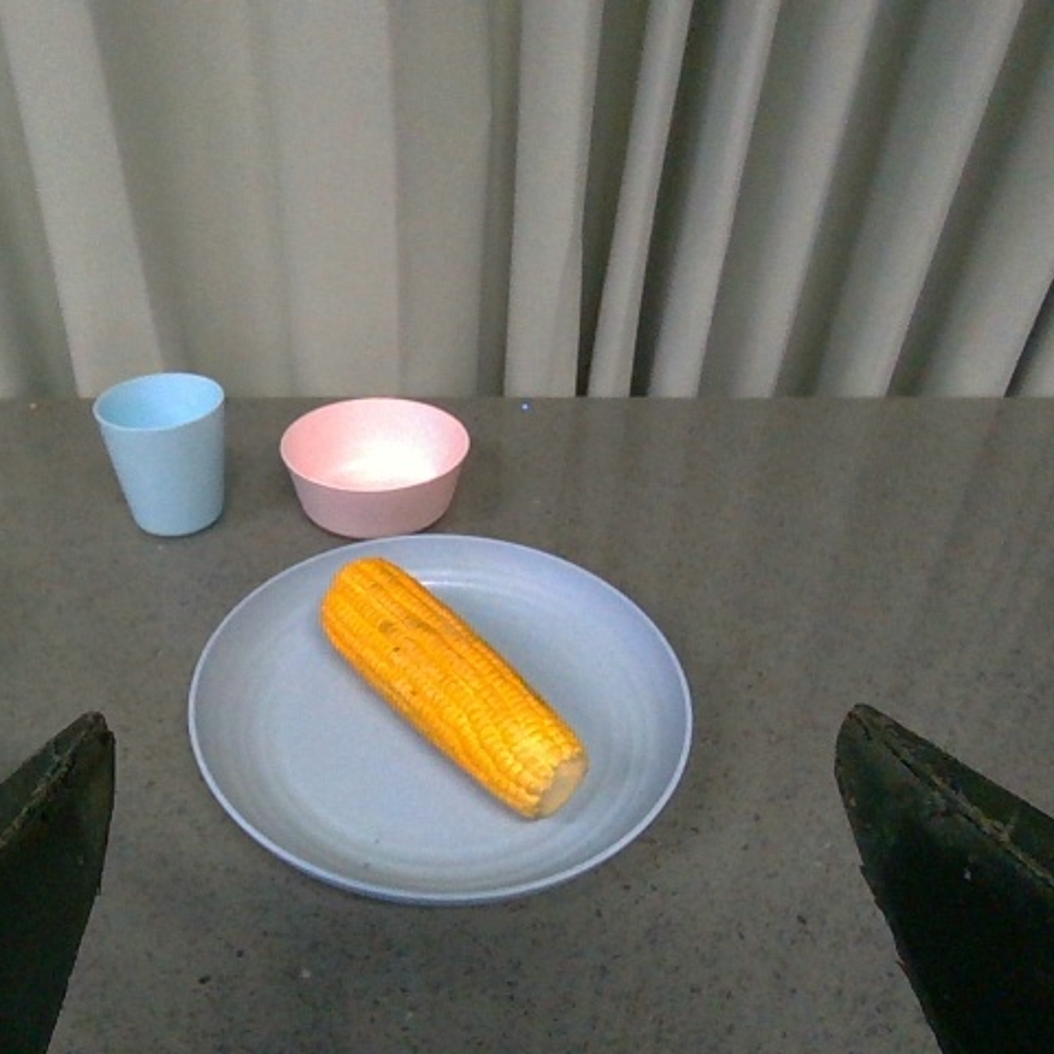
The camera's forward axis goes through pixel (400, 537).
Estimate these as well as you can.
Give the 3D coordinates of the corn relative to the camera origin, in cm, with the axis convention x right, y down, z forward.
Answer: 2.0, 6.2, 36.9
